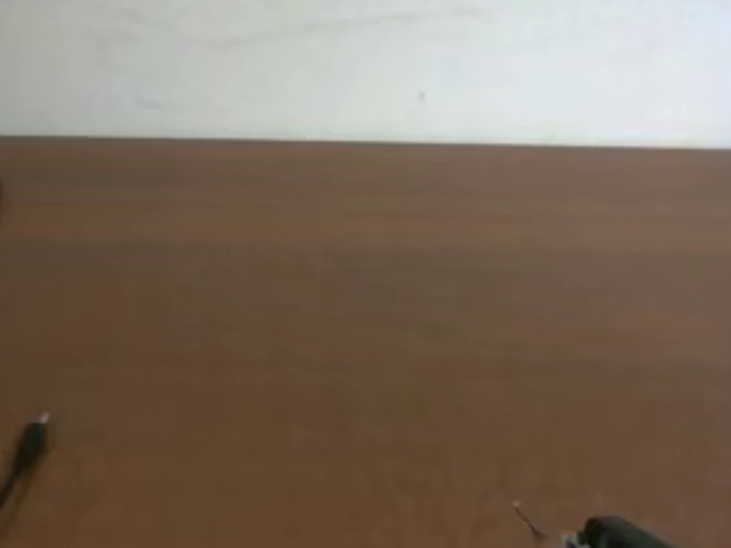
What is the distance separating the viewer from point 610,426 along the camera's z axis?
395mm

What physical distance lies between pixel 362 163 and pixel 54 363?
0.286m

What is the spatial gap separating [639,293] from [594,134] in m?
0.202

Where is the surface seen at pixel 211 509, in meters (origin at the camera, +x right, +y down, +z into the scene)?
(-0.058, 0.088, 0.322)

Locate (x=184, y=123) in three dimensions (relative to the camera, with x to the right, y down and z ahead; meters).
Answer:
(-0.131, -0.109, 0.611)

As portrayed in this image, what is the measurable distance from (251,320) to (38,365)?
0.107 meters

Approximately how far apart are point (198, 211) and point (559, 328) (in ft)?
0.706

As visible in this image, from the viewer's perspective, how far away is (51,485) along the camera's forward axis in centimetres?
31.9

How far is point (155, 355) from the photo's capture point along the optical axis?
15.56 inches

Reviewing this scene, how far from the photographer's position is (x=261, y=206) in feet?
1.751

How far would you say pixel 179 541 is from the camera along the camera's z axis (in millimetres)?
307

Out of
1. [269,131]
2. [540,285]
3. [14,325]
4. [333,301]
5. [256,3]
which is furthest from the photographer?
[269,131]

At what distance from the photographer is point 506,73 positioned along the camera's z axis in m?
0.627

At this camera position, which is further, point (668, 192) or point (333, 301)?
point (668, 192)

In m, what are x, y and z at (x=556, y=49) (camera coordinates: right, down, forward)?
(0.125, -0.153, 0.623)

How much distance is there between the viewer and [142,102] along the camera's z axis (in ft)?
1.961

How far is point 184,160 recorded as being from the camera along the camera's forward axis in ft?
1.903

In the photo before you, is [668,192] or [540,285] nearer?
[540,285]

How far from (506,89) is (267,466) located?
14.95 inches

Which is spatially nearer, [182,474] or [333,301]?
[182,474]

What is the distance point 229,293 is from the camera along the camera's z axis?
44.7cm

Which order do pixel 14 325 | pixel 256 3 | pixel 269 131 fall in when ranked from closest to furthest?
pixel 14 325 → pixel 256 3 → pixel 269 131

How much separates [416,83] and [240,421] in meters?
0.334
